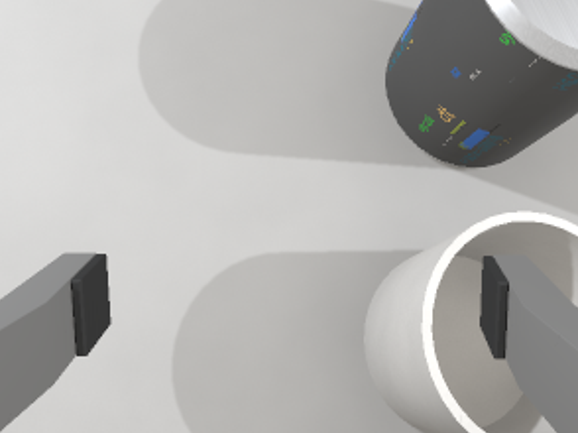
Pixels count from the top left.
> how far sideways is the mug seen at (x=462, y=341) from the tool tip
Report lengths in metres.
Right 0.058m.
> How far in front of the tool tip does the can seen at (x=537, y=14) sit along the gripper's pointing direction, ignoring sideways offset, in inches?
About 2.6in.
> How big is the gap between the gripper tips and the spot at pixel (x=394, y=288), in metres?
About 0.106m.
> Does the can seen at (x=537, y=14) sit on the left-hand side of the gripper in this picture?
No.
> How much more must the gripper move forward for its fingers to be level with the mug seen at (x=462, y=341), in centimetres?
About 11.5cm.
